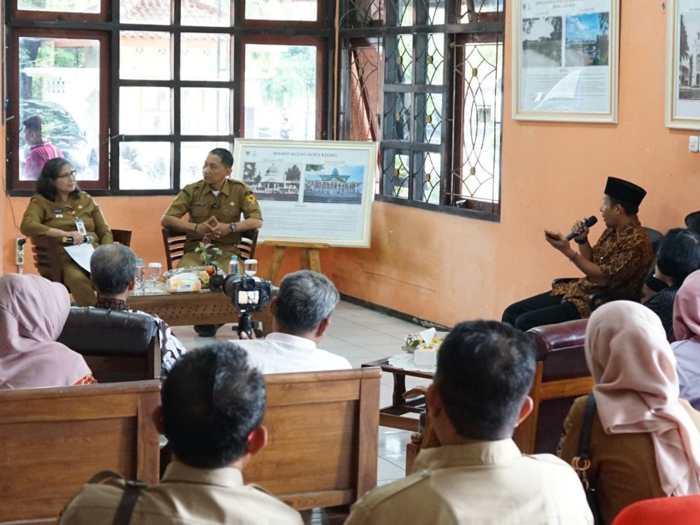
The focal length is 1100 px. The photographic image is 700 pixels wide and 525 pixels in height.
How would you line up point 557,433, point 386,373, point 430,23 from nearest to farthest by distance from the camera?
1. point 557,433
2. point 386,373
3. point 430,23

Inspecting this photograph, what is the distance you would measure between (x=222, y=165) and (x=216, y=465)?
6.04m

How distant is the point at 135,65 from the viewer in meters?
8.59

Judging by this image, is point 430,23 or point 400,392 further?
point 430,23

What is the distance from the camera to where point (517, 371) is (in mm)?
1957

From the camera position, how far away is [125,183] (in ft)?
28.4

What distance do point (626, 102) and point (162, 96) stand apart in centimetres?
395

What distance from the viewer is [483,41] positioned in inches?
295

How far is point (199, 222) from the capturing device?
771 cm

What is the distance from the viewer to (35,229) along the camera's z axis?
7005 millimetres

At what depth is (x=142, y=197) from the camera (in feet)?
28.6

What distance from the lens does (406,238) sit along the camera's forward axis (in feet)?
27.5

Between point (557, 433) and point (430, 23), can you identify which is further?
point (430, 23)

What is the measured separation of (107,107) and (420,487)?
7.16m

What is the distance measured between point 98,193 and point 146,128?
0.64 metres

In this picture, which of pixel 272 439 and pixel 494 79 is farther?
pixel 494 79

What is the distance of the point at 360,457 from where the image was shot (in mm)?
3215

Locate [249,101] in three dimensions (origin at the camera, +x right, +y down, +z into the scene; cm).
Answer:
(-82, -132, 905)

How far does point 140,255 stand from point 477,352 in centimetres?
709

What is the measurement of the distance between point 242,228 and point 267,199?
95 cm

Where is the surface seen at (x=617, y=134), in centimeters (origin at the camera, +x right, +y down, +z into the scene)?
(154, -74, 632)

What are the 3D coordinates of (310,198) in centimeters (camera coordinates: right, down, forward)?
(-30, -49, 842)

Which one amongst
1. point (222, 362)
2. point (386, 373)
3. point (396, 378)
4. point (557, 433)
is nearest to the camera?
point (222, 362)
